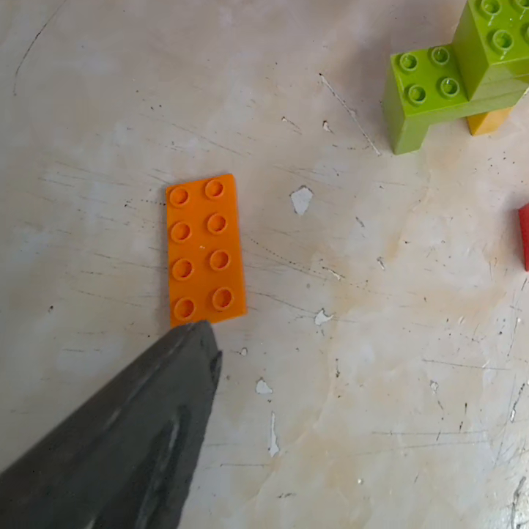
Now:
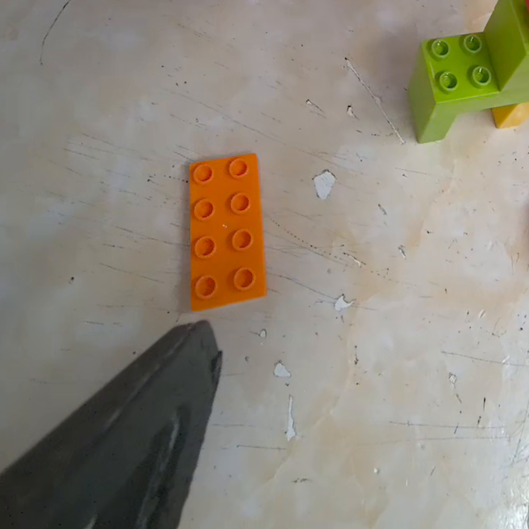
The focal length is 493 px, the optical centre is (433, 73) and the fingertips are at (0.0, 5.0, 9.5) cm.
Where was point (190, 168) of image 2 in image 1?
[167, 191]
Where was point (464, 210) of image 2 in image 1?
[441, 219]
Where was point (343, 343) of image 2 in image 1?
[324, 357]
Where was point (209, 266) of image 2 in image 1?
[187, 287]
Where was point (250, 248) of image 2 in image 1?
[229, 267]
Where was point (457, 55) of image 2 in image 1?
[425, 67]
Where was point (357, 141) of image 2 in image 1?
[334, 155]
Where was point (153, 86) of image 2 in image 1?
[128, 112]
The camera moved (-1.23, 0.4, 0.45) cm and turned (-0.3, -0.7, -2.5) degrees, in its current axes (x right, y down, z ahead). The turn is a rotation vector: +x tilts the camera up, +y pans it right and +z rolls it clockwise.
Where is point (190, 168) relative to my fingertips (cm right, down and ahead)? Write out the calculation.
In image 1: (167, 191)
Lens distortion: small
With the camera's turn undone = (167, 191) rotated by (0.3, 0.7, 2.5) degrees = (170, 176)
Disparity in x = 170 - 190 = -20 px
Pixels from centre = 170 - 433 = -263 px
Depth = (focal length · move right - pixels from centre · move ahead) / disparity = (493 · (-1.23) - (-263) · 0.45) / (-20) = (-606.39 - (-118.35)) / (-20) = -488.04 / (-20) = 24.4 cm
Right of the camera ≈ -12.0 cm
Down from the camera ≈ 4.4 cm
Offset = (right, down, depth) - fingertips = (-12.0, 4.4, 24.4) - (0.0, 5.0, 9.5) = (-12.0, -0.6, 14.9) cm
Would the fingertips close on that exact spot? no
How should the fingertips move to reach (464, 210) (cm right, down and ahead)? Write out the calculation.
In image 1: (441, 219)
Lens distortion: small
With the camera's turn undone = (441, 219) rotated by (0.3, 0.7, 2.5) degrees = (441, 217)
Disparity in x = 441 - 464 = -23 px
Pixels from centre = 441 - 433 = 8 px
Depth = (focal length · move right - pixels from centre · move ahead) / disparity = (493 · (-1.23) - 8 · 0.45) / (-23) = (-606.39 - 3.6) / (-23) = -609.99 / (-23) = 26.5 cm
Right of the camera ≈ 1.7 cm
Down from the camera ≈ 6.9 cm
Offset = (right, down, depth) - fingertips = (1.7, 6.9, 26.5) - (0.0, 5.0, 9.5) = (1.7, 1.9, 17.0) cm
Would the fingertips close on that exact spot? no
